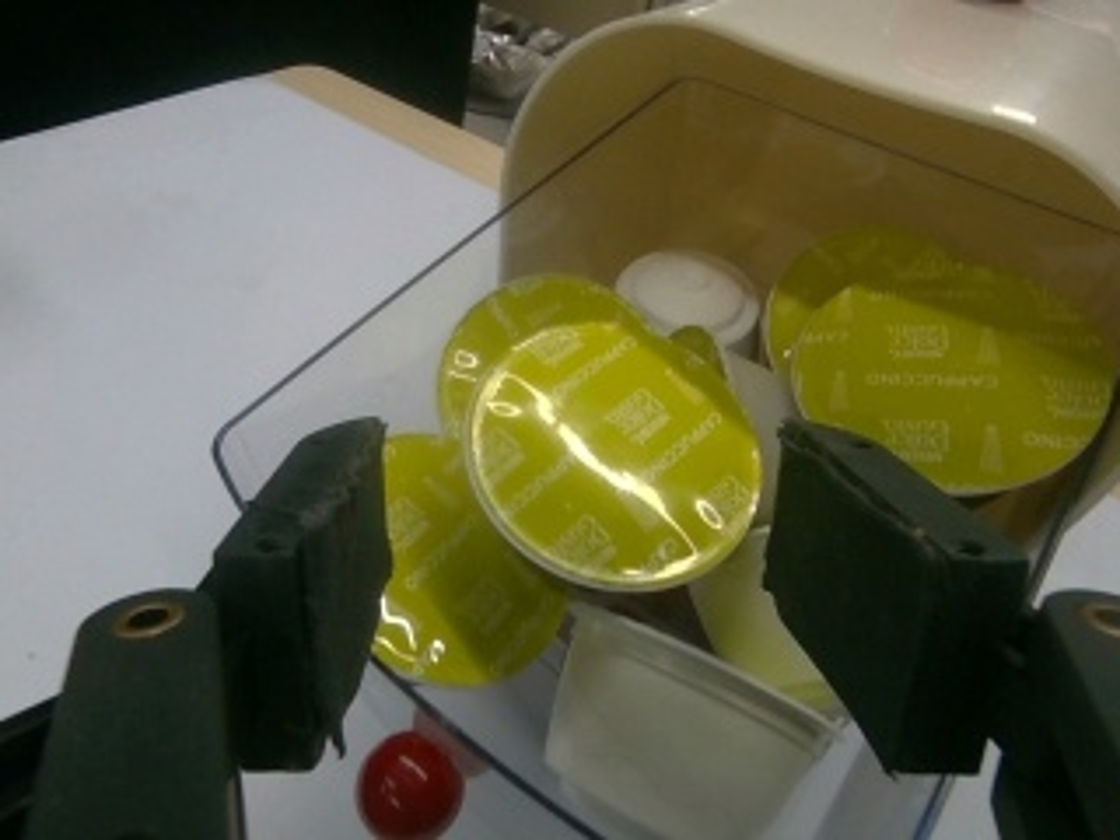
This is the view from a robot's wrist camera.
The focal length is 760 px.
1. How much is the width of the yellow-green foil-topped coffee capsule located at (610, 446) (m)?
0.051 metres
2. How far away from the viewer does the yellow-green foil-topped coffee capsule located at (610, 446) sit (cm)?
13.3 centimetres
